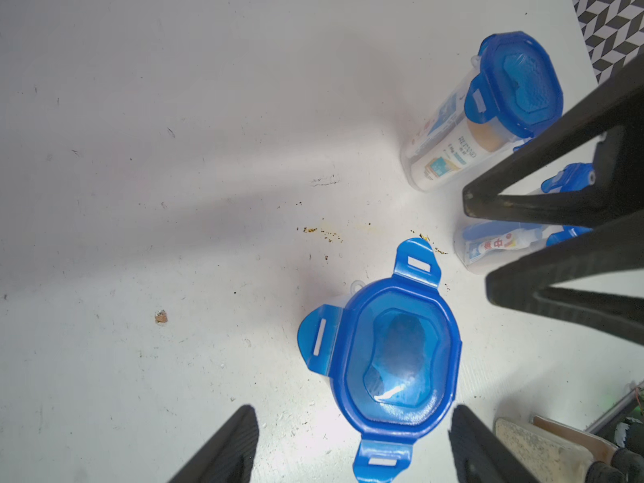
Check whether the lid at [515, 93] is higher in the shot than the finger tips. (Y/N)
Y
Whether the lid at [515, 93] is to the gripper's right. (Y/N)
Y
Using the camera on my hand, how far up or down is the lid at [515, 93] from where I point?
up by 102 mm
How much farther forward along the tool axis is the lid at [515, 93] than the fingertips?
~191 mm
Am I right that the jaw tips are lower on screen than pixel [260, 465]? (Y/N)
N
